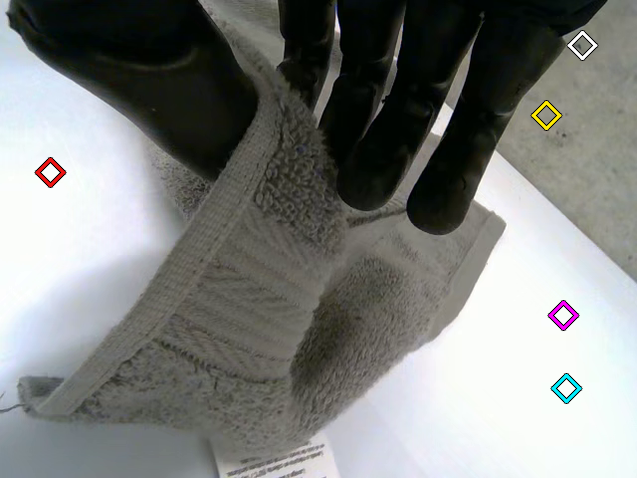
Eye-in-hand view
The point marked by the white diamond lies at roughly 52.2 centimeters from the camera.
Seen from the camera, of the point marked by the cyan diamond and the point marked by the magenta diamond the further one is the point marked by the magenta diamond.
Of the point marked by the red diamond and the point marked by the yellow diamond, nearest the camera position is the point marked by the red diamond.
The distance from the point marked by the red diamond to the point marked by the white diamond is 63.4 centimeters.
